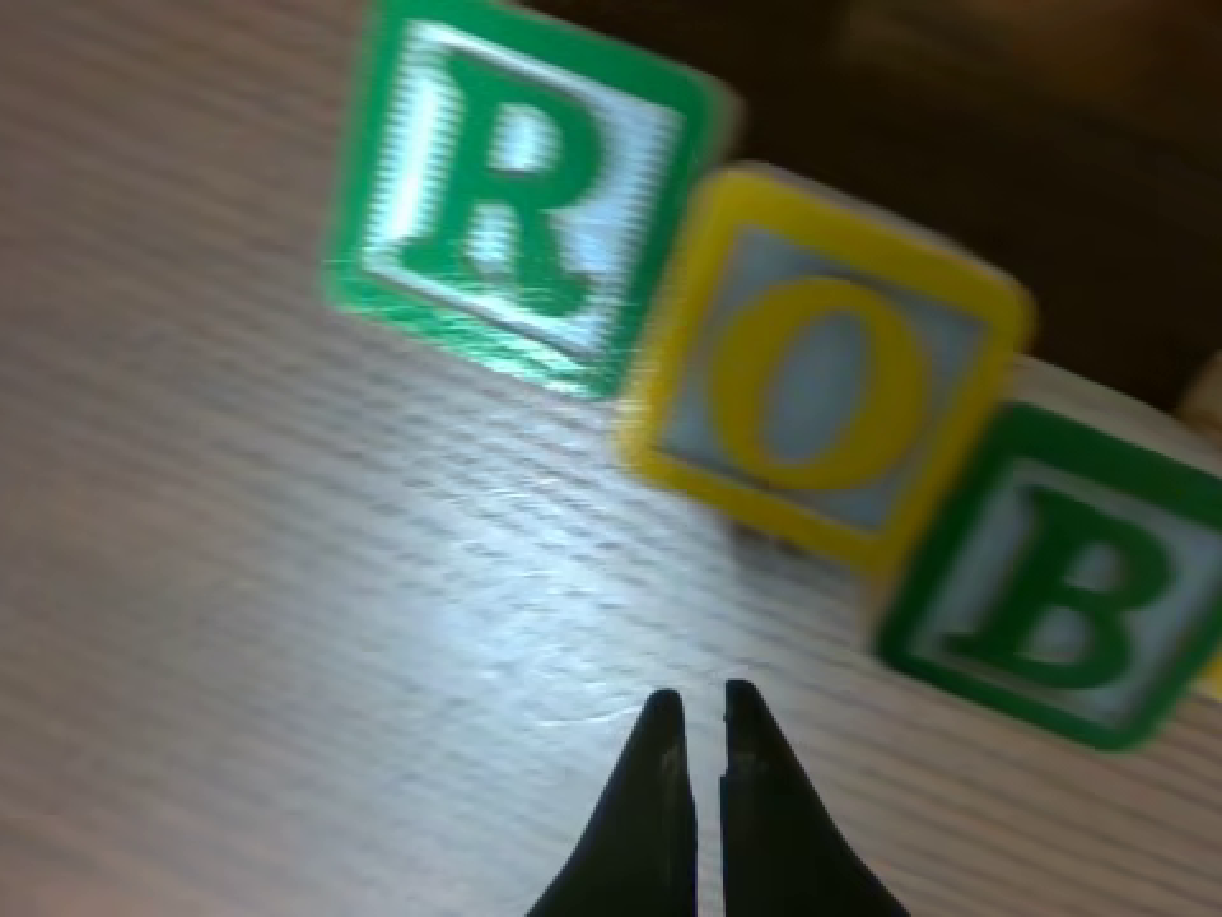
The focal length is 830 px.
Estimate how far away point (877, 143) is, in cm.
9.5
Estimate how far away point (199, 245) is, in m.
0.11
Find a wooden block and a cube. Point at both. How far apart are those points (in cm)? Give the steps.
Wooden block: pixel (836, 332), depth ≈ 7.2 cm
Cube: pixel (538, 138), depth ≈ 7.0 cm
Gap across the image ≈ 3.0 cm
Depth gap = 7.2 - 7.0 = 0.2 cm
Total distance = √(gap across the image² + depth gap²) = √(3.0² + 0.2²) = 3.0 cm
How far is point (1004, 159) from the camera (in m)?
0.09
